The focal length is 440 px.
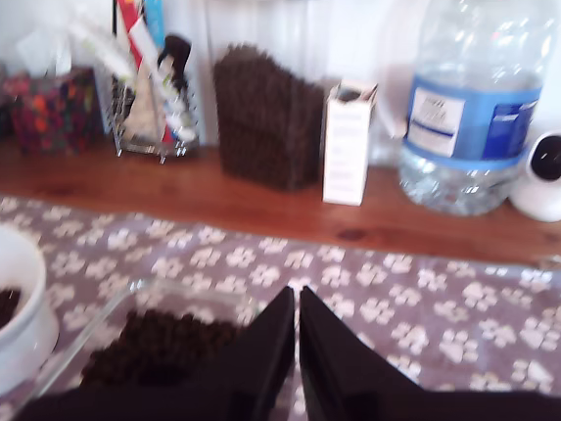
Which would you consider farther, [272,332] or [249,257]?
[249,257]

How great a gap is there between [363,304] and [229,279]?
13.9cm

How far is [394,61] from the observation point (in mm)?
626

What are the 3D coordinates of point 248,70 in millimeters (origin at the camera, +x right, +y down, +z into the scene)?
(-44, -192, 609)

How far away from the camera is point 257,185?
65.4 centimetres

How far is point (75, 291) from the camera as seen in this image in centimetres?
44.4

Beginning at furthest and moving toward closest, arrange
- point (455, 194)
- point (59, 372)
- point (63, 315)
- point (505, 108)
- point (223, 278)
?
point (455, 194), point (505, 108), point (223, 278), point (63, 315), point (59, 372)

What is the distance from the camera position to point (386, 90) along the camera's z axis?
0.648 metres

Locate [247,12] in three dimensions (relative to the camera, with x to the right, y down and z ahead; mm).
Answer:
(-47, -279, 625)

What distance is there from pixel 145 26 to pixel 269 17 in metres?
0.168

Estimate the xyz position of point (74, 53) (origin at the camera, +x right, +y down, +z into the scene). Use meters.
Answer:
(-0.335, -0.256, 0.731)

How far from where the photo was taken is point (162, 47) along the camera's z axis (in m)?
0.612

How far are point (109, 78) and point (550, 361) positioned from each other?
68.7 centimetres

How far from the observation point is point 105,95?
2.529 ft

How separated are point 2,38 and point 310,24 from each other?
532 mm

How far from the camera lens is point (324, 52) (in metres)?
0.635

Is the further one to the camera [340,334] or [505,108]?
[505,108]

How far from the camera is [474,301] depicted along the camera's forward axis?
43.7 centimetres

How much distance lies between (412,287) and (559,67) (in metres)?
0.360

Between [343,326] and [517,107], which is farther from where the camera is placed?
[517,107]

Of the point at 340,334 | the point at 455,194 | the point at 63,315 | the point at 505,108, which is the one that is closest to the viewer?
the point at 340,334

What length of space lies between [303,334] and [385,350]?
0.297m

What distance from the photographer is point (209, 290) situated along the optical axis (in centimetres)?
44.7
